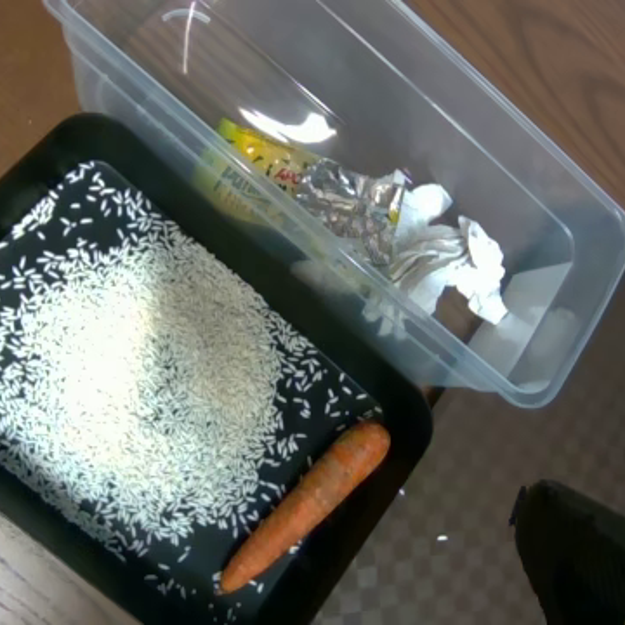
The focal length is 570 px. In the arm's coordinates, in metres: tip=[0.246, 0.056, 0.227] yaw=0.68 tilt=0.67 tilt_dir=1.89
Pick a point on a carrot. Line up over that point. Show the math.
Carrot: pixel (351, 459)
Where the gripper would land: (131, 439)
Gap right in the picture ~ 0.121 m
Gap up in the picture ~ -0.011 m
Picture right, in the arm's axes = (cos(yaw), sin(yaw)) = (cos(0.68), sin(0.68)) = (0.778, 0.629)
Picture up, in the arm's axes = (-sin(yaw), cos(yaw)) = (-0.629, 0.778)
Move = gap right * picture right + gap up * picture up = 0.121 * (0.778, 0.629) + (-0.011) * (-0.629, 0.778) = (0.101, 0.068) m
Goal = tip + move = (0.246, 0.056) + (0.101, 0.068) = (0.347, 0.124) m
Distance to move = sqrt(0.101**2 + 0.068**2) = 0.122 m
Lined up already (within 0.02 m)? 0.122 >= 0.02, so no
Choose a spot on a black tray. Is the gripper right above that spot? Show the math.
Black tray: pixel (89, 138)
Where the gripper would land: (131, 439)
Gap right in the picture ~ -0.033 m
Gap up in the picture ~ 0.168 m
Picture right, in the arm's axes = (cos(yaw), sin(yaw)) = (cos(0.68), sin(0.68)) = (0.778, 0.629)
Picture up, in the arm's axes = (-sin(yaw), cos(yaw)) = (-0.629, 0.778)
Move = gap right * picture right + gap up * picture up = -0.033 * (0.778, 0.629) + 0.168 * (-0.629, 0.778) = (-0.131, 0.110) m
Goal = tip + move = (0.246, 0.056) + (-0.131, 0.110) = (0.115, 0.166) m
Distance to move = sqrt((-0.131)**2 + 0.110**2) = 0.171 m
Lined up (within 0.02 m)? 0.171 >= 0.02, so no
